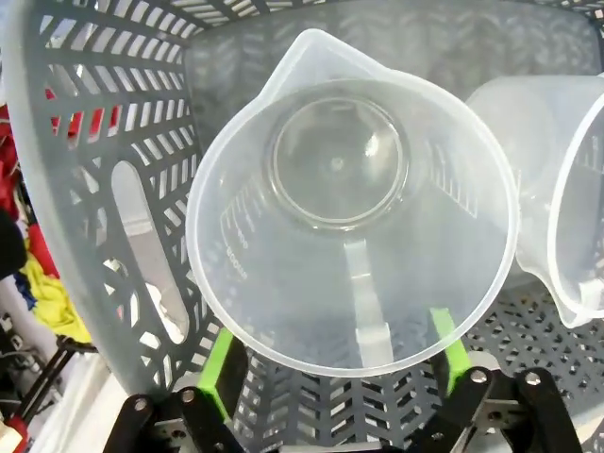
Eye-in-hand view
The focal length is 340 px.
(1) Tell me the distance from the viewpoint to the surface at <557, 252>. Measure in millimeters.
Solution: 213 mm
(2) Which object has the greater depth, the surface at <534, 98> or the surface at <302, 394>?
Solution: The surface at <302, 394>
(3) i need the depth for the surface at <450, 75>
Measure in millimeters.
Solution: 171 mm
(4) Is the separation between the surface at <581, 374> and the camera under 330 mm? Write 1 for yes and 0 for no.
Solution: 1
(5) What's the distance to the surface at <367, 176> from the camera position? Measure in millimeters.
Solution: 185 mm
(6) I'd like the distance from the camera to the surface at <366, 134>. Measure in millimeters.
Solution: 175 mm
(7) Judging from the image, how far is the surface at <450, 75> from the surface at <534, 98>? Measure in millimeters.
Solution: 75 mm
